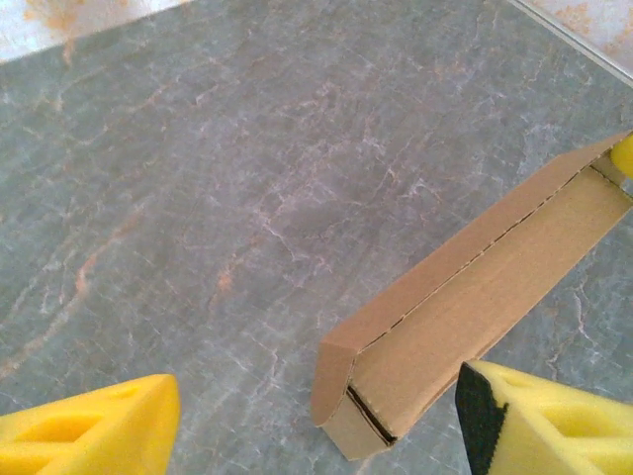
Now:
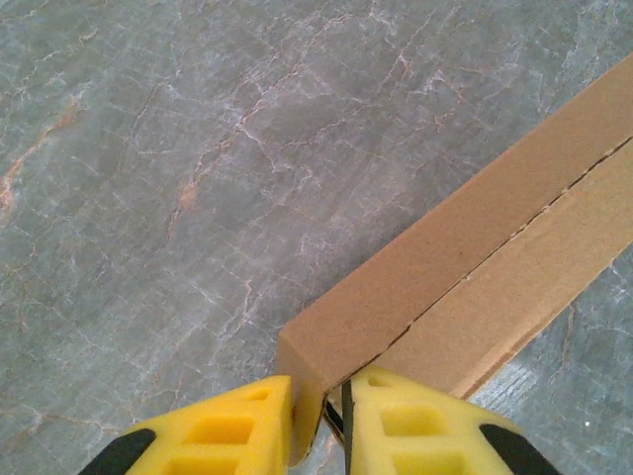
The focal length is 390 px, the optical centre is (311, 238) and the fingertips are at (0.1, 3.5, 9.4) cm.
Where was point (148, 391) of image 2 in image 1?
[189, 450]
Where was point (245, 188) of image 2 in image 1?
[271, 274]
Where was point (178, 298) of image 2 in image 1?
[216, 366]
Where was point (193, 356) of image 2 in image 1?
[228, 417]
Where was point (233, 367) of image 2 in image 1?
[263, 427]
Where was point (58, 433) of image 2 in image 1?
out of view
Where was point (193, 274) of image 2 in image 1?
[228, 345]
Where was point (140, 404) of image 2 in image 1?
[182, 462]
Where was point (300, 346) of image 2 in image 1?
[335, 342]
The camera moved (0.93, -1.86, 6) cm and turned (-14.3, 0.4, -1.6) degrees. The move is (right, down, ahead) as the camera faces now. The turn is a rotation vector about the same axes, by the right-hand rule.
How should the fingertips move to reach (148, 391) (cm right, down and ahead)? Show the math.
In image 1: (189, 450)
Lens distortion: small
Corrected for the turn = (189, 450) rotated by (14.3, -0.4, 1.6) degrees = (193, 334)
Shift in y = 334 - 391 = -57 px
Pixels from centre = 334 - 238 = 96 px
Depth = (focal length * move down - pixels from centre * move ahead) / shift = (390 * (-1.86) - 96 * 6) / (-57) = (-725.4 - 576) / (-57) = -1301.4 / (-57) = 22.8 cm
Right of the camera = (x - centre x) * depth / focal length = (148 - 311) * 22.8 / 390 = -9.5 cm
Down from the camera = (y - centre y) * depth / focal length = (391 - 238) * 22.8 / 390 = 8.9 cm
Offset = (right, down, depth) - fingertips = (-9.5, 8.9, 22.8) - (0.1, 3.5, 9.4) = (-9.6, 5.4, 13.4) cm
If I closed now, would that point be between the fingertips? no
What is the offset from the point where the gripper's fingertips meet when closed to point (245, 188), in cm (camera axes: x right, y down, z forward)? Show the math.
In image 1: (271, 274)
Lens distortion: small
Corrected for the turn = (271, 274) rotated by (14.3, -0.4, 1.6) degrees = (268, 175)
Shift in x = 268 - 245 = 23 px
Pixels from centre = 268 - 311 = -43 px
Depth = (focal length * move right - pixels from centre * move ahead) / shift = (390 * 0.93 - (-43) * 6) / 23 = (362.7 - (-258)) / 23 = 620.7 / 23 = 27.0 cm
Right of the camera = (x - centre x) * depth / focal length = (245 - 311) * 27.0 / 390 = -4.6 cm
Down from the camera = (y - centre y) * depth / focal length = (188 - 238) * 27.0 / 390 = -3.5 cm
Offset = (right, down, depth) - fingertips = (-4.6, -3.5, 27.0) - (0.1, 3.5, 9.4) = (-4.7, -7.0, 17.6) cm
If I closed now, would that point be between the fingertips? no
